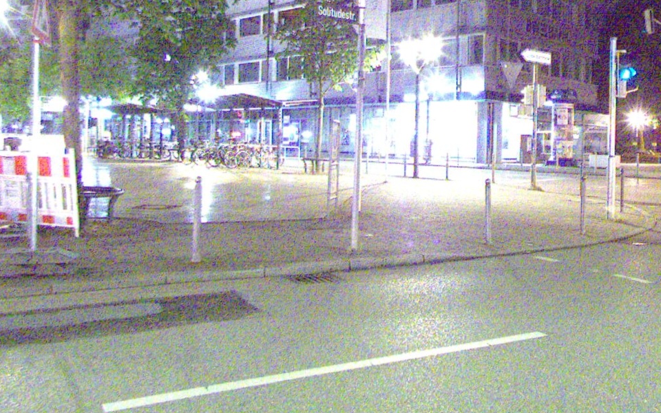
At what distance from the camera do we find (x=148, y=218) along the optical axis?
35.1 ft

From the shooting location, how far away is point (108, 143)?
116ft

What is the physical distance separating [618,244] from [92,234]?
7040 mm

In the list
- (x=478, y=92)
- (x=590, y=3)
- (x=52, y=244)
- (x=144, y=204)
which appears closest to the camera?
(x=52, y=244)

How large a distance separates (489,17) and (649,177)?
15876 millimetres

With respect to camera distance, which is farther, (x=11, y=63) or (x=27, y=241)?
(x=11, y=63)

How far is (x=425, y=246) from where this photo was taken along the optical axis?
8721 mm

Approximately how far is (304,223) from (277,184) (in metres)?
6.76

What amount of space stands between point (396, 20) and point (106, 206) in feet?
106

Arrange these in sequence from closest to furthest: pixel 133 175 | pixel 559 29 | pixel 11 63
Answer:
pixel 133 175, pixel 559 29, pixel 11 63

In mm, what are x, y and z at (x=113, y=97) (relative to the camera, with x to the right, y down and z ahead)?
(-12020, -5990, 39589)

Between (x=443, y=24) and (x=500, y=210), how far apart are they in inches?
1105

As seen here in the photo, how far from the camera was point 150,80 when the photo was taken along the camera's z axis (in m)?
30.0

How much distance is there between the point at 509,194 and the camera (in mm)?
15891

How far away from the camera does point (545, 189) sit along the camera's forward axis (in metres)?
17.8

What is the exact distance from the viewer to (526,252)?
855cm

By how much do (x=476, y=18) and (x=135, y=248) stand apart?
105ft

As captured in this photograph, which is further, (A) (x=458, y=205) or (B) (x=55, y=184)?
(A) (x=458, y=205)

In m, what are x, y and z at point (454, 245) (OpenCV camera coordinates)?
(1.64, 0.49, 8.90)

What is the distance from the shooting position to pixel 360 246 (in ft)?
28.2

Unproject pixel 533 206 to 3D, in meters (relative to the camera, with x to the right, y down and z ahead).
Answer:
(4.09, 0.03, 13.34)

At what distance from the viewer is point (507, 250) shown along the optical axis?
888 cm

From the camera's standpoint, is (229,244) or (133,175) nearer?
(229,244)
